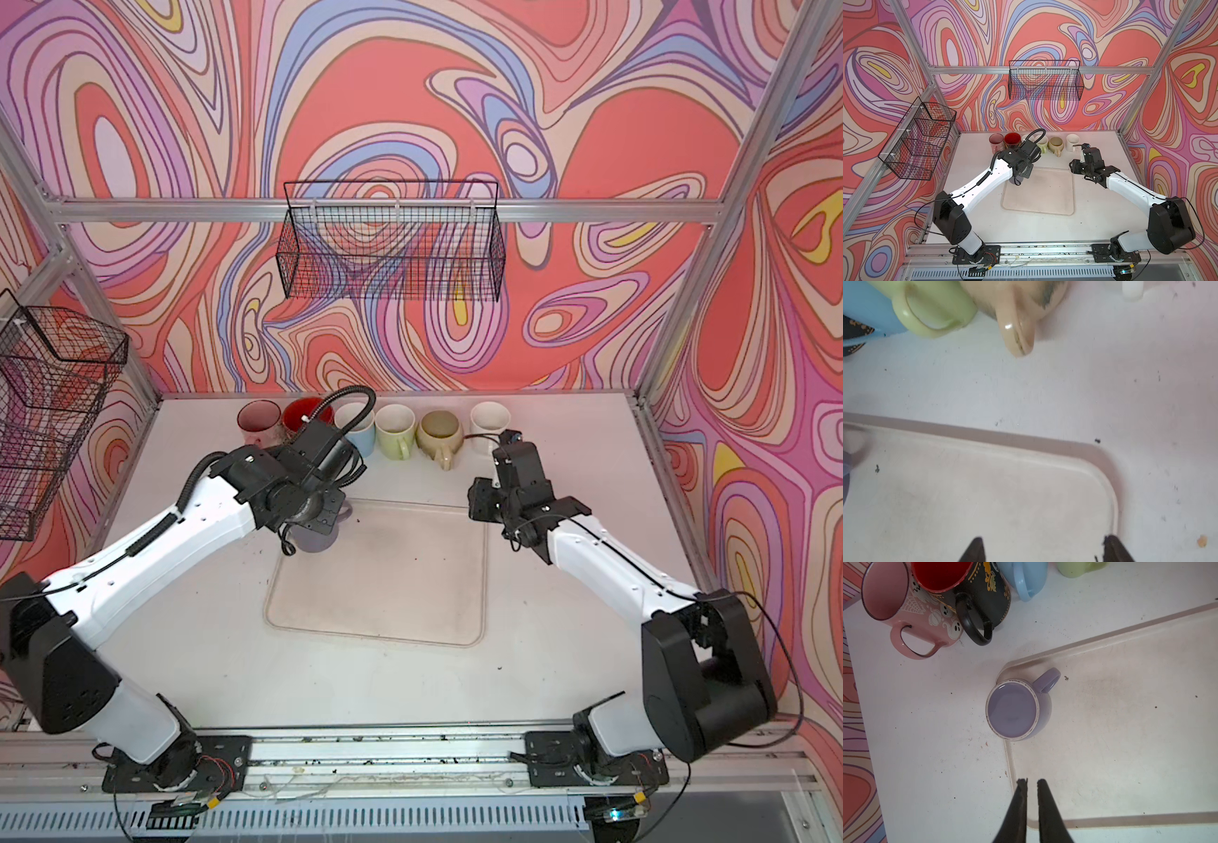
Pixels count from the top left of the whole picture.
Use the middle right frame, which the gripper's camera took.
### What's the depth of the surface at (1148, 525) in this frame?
roughly 19.9 centimetres

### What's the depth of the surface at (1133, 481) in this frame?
roughly 20.8 centimetres

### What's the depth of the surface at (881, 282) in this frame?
roughly 21.1 centimetres

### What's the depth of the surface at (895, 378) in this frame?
roughly 32.0 centimetres

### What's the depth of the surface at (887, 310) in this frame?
roughly 28.7 centimetres

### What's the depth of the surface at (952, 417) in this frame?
roughly 28.0 centimetres

